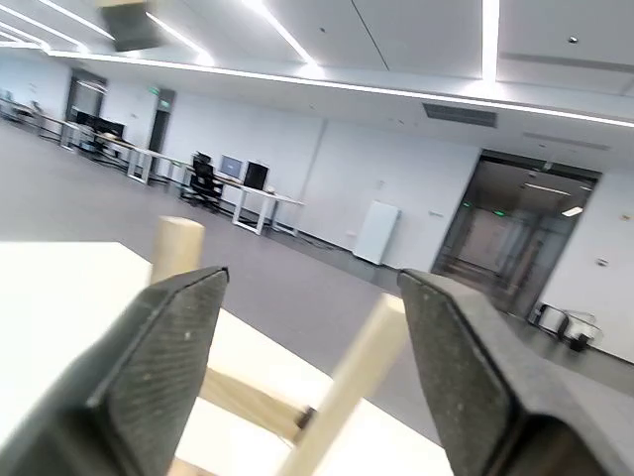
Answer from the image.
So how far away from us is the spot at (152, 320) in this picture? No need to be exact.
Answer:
Depth: 6 cm.
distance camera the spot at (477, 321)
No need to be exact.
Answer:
It's about 6 cm away.
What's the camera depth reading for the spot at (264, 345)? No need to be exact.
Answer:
Around 53 cm.
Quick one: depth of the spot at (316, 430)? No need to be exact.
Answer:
That's 19 cm.
